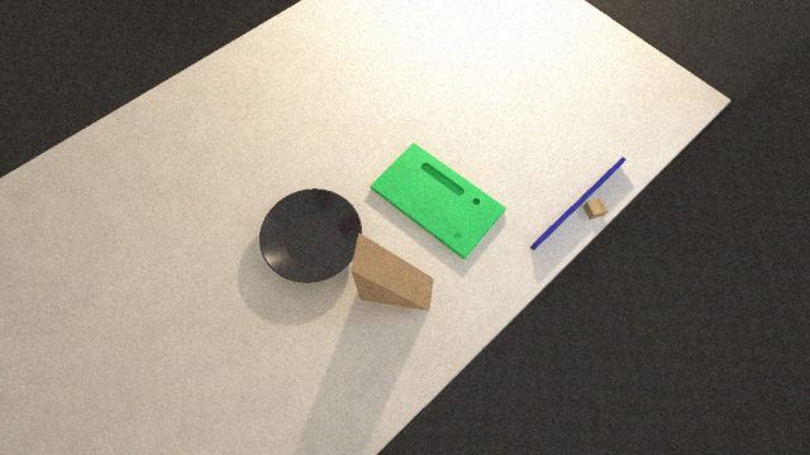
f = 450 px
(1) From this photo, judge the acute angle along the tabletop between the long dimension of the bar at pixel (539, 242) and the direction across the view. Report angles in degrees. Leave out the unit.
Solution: 43
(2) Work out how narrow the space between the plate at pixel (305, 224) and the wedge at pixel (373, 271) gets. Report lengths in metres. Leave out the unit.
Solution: 0.022
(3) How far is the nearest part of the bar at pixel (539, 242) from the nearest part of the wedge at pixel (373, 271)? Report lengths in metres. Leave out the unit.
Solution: 0.178
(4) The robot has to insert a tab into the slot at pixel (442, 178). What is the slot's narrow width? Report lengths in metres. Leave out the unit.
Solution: 0.018
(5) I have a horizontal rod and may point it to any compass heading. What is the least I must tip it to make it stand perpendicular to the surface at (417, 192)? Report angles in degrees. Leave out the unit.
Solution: 90
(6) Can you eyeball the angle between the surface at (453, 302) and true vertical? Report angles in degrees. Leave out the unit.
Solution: 90
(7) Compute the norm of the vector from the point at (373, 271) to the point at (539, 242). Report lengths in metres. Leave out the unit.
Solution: 0.302
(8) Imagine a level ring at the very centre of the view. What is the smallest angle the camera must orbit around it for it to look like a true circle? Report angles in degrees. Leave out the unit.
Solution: 23
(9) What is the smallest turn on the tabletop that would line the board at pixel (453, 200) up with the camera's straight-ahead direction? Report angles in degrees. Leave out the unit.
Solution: 52
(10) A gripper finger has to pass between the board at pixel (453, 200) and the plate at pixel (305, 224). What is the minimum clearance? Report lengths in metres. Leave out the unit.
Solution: 0.053
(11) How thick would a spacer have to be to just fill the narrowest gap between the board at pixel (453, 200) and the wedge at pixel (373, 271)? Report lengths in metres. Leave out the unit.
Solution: 0.059
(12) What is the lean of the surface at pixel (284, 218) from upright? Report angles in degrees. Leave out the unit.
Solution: 61
